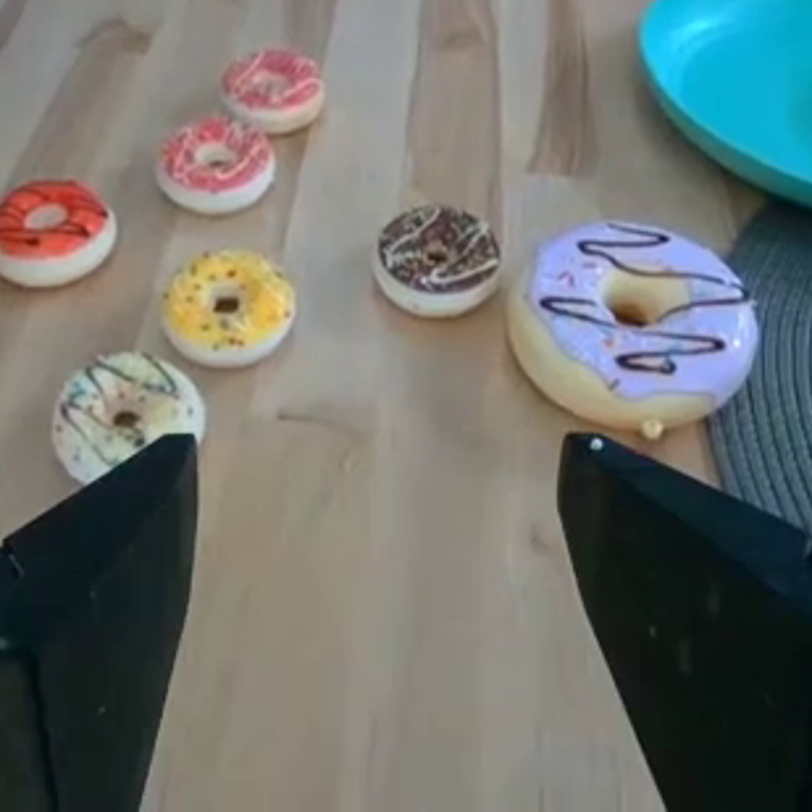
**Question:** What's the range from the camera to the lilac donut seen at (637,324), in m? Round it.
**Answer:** Around 0.30 meters

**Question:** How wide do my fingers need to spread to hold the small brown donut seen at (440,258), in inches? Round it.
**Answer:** Around 2 inches

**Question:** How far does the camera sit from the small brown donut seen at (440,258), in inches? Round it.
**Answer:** Around 12 inches

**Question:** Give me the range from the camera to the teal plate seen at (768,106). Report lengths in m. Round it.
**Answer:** Around 0.40 meters

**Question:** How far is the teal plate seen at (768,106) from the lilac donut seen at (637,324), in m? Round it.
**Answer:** Around 0.17 meters

